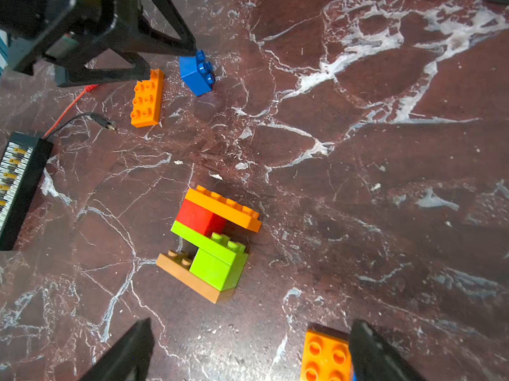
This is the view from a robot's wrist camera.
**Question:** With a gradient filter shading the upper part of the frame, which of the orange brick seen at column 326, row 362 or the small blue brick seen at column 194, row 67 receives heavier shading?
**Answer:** the small blue brick

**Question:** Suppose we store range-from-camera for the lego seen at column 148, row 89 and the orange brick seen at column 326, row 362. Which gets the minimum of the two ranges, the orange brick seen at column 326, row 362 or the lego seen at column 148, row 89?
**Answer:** the orange brick

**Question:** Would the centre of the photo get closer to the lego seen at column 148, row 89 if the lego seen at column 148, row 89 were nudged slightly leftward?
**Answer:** no

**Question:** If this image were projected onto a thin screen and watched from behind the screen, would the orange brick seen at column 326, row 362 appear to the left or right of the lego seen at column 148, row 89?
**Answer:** left

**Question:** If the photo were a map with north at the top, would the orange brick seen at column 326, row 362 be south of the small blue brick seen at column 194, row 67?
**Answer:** yes

